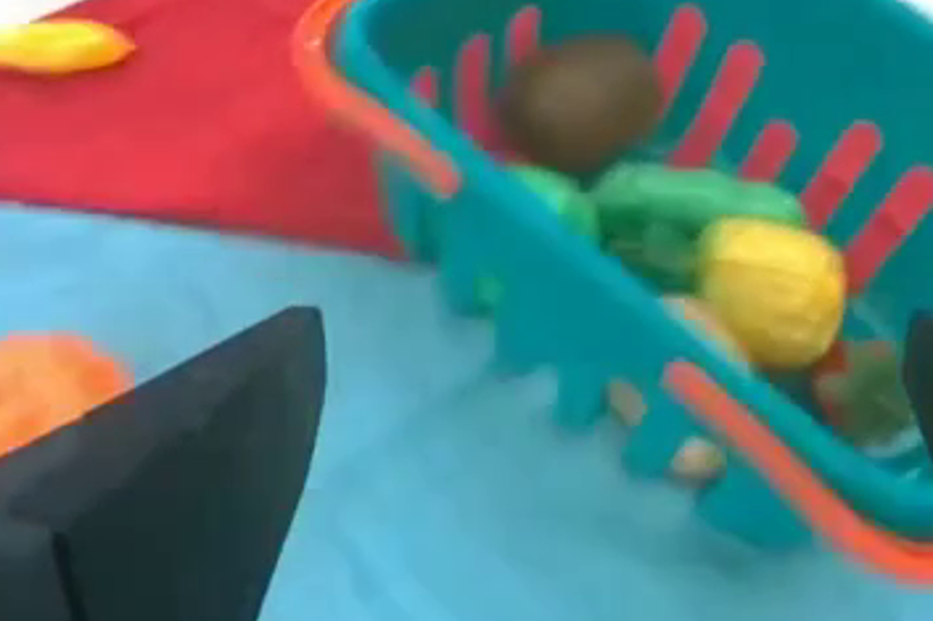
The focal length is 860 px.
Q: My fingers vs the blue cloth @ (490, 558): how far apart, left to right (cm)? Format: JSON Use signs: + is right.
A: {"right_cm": -3}
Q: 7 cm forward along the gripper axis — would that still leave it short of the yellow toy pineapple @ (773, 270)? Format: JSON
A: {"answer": true}
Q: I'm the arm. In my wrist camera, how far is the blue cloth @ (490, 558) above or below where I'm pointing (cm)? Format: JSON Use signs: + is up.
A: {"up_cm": -13}
